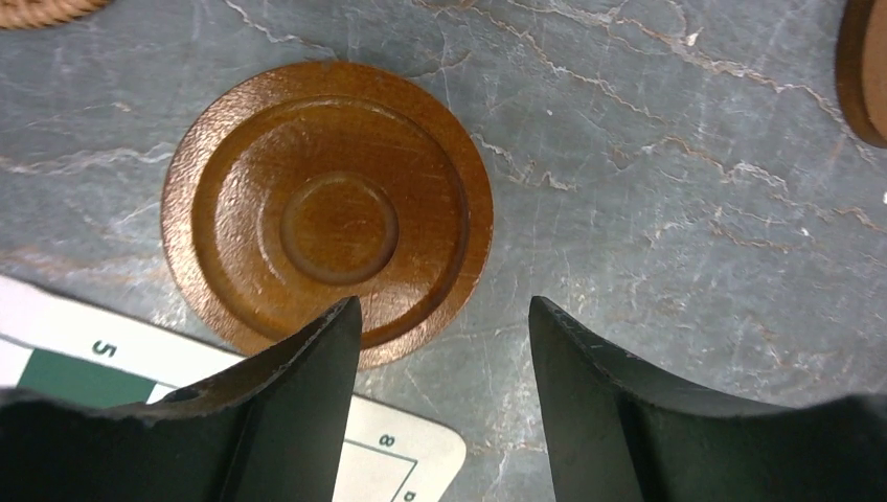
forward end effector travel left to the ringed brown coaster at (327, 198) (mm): 33
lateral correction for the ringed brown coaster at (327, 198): left
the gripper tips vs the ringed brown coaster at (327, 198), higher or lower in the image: lower
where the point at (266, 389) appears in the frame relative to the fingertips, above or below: below
